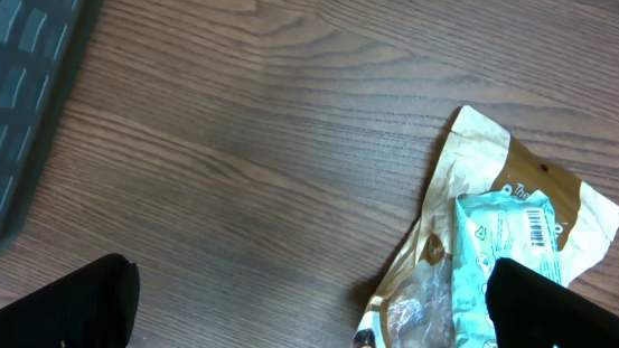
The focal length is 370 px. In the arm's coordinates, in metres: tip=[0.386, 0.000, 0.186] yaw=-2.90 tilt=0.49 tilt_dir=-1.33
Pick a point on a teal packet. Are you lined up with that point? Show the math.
Teal packet: pixel (504, 228)
Spot straight below the gripper: (303, 198)
Offset right in the image ≈ 0.133 m
Offset up in the image ≈ -0.013 m
Image right, in the arm's axes = (cos(yaw), sin(yaw)) = (cos(-2.90), sin(-2.90)) = (-0.971, -0.239)
Image up, in the arm's axes = (-sin(yaw), cos(yaw)) = (0.239, -0.971)
Move = offset right × image right + offset up × image up = 0.133 × (-0.971, -0.239) + (-0.013) × (0.239, -0.971) = (-0.132, -0.019) m
Target = tip + move = (0.386, 0.000) + (-0.132, -0.019) = (0.254, -0.019) m
Distance to move = √((-0.132)² + (-0.019)²) = 0.133 m
Lined up (within 0.02 m)? 0.133 ≥ 0.02, so no
